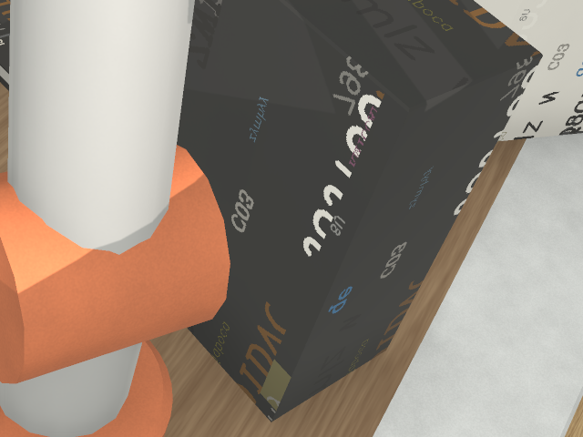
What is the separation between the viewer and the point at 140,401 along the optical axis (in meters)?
0.35

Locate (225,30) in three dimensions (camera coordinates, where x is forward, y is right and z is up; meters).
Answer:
(0.345, -0.022, 0.061)

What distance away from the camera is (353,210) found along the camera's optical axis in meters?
0.33

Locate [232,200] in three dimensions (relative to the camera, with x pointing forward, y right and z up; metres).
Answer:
(0.374, -0.021, 0.006)

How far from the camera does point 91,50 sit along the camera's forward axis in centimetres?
24.5

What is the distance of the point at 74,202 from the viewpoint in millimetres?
271

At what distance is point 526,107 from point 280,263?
24.4 cm

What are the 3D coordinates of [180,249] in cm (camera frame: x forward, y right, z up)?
(29.5, -3.1, -0.9)

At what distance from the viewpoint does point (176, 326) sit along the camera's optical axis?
0.31m

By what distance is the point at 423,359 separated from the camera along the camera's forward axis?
45.2 cm

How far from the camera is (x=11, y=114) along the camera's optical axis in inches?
10.68

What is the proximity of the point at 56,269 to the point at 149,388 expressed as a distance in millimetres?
97

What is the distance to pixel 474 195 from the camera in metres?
0.54

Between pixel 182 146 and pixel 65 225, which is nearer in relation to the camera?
pixel 65 225

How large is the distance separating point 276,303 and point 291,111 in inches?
3.01

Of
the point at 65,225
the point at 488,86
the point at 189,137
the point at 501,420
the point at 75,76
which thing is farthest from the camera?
the point at 501,420

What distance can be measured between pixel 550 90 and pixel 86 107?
1.174 feet

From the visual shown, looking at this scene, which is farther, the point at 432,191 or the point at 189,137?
the point at 189,137

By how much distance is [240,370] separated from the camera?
0.41 metres

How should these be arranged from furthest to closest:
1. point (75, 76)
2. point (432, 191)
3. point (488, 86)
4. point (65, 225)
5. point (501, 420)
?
point (501, 420)
point (432, 191)
point (488, 86)
point (65, 225)
point (75, 76)

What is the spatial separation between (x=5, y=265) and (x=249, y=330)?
0.14 meters

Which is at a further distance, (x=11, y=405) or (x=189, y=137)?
(x=189, y=137)

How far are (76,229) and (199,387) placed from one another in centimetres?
14.8
